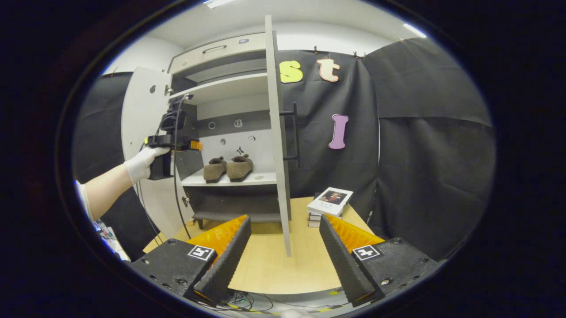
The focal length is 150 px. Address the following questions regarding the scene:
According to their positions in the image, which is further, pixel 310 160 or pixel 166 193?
pixel 310 160

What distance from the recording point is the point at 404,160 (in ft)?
2.319

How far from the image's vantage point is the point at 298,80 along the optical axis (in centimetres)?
91.7

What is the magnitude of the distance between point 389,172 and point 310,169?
0.644m

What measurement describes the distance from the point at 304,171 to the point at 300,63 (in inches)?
39.43

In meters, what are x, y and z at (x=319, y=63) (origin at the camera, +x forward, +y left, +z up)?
(0.862, -0.302, 0.923)

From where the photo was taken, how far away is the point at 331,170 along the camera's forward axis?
1054mm

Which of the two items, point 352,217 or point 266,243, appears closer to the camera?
point 266,243

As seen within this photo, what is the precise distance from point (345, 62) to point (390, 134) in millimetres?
782

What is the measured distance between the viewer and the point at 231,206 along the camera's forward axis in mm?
670

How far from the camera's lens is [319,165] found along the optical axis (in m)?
1.049

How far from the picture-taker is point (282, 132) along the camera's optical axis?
472mm

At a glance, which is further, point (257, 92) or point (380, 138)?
point (380, 138)

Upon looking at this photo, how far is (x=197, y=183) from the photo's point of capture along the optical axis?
532 mm

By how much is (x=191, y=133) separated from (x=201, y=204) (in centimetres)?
45.4

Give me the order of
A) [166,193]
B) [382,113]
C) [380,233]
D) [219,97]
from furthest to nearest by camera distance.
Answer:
1. [380,233]
2. [382,113]
3. [219,97]
4. [166,193]

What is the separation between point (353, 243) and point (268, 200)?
0.678 m

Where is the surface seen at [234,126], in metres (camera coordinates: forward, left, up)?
(0.750, 0.277, 0.235)

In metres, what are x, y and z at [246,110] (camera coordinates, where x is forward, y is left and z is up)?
(0.730, 0.209, 0.331)

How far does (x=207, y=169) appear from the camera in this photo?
1.662 ft

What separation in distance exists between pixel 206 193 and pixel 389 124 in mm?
1356

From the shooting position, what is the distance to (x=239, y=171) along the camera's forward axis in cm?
53.3

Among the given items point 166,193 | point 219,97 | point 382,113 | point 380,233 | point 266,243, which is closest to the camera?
point 166,193
